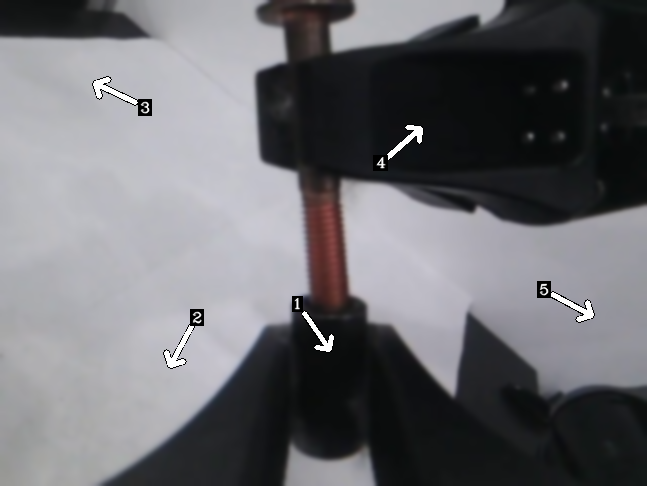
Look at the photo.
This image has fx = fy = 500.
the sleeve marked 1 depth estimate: 0.10 metres
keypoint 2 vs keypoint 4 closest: keypoint 4
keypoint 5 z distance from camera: 0.57 metres
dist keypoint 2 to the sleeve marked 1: 0.27 metres
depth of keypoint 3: 0.52 metres
